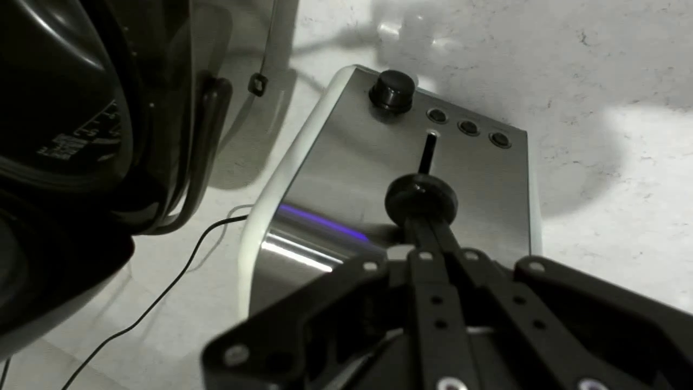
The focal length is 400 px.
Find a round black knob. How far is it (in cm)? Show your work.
Location: (391, 93)
Opposite edges: (386, 110), (399, 71)
Size in pixels = √((399 − 386)² + (110 − 71)²) = 41 px
Physical size ≈ 2.7 cm
Depth = focal length × physical size / size in pixels = 400 × 2.7 / 41 = 26.3 cm
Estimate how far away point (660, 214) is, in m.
0.324
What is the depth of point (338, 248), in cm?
19.0
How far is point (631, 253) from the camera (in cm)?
35.9
